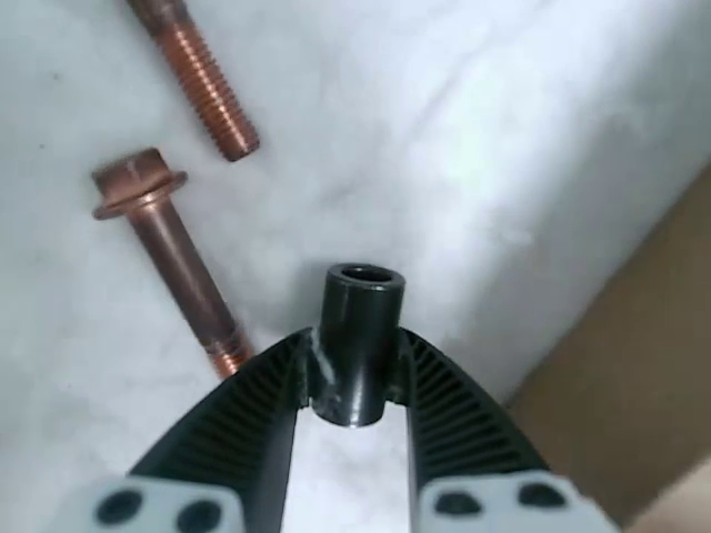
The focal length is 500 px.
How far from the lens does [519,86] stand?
12.2cm

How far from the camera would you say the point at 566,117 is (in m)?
0.124

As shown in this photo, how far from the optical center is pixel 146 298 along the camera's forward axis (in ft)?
0.462

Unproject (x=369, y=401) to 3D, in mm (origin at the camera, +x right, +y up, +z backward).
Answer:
(1, -34, -125)

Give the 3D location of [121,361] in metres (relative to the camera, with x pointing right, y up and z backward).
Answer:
(-0.071, -0.028, -0.147)

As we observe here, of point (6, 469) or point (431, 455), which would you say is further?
point (6, 469)

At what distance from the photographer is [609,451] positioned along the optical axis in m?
0.110

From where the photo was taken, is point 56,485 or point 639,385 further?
point 56,485

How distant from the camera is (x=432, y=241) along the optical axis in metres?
0.135

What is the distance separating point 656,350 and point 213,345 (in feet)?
0.357

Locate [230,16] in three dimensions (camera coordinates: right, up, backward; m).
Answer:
(-0.030, 0.057, -0.114)

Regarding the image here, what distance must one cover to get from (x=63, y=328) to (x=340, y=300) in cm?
8.3

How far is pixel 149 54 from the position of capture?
0.117 metres

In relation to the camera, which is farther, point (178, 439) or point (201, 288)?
point (201, 288)

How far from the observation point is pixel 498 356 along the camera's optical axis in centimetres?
14.9

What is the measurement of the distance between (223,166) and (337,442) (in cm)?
9.3

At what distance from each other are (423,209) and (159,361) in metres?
0.088

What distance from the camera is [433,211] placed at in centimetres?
13.2

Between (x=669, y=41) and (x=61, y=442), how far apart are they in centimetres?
20.2

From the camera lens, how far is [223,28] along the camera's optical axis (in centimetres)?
11.4

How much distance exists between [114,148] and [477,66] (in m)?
0.091
